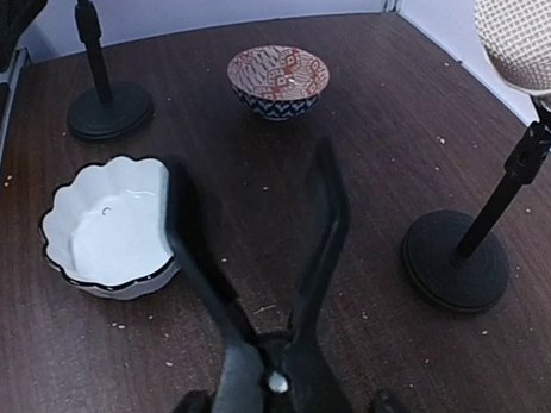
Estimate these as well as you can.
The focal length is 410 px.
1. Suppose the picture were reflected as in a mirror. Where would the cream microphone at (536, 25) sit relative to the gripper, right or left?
left
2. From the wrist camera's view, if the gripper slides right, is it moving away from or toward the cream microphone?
toward
